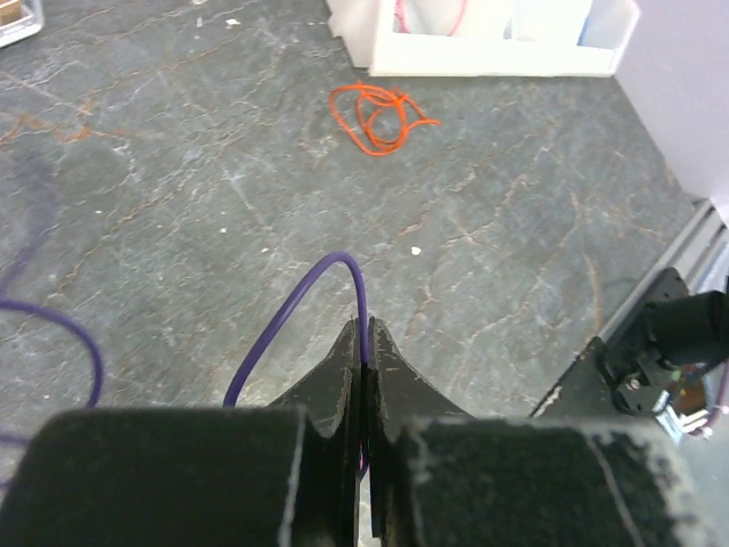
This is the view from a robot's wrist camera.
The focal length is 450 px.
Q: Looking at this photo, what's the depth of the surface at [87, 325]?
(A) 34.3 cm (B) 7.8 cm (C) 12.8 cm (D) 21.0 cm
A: D
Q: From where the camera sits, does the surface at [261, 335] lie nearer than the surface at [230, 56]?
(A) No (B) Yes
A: B
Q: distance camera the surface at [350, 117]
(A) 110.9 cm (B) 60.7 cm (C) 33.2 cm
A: C
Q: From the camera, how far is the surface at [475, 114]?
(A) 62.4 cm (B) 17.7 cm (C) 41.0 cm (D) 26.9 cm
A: C
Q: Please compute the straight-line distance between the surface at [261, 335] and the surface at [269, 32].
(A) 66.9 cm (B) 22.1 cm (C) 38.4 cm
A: B
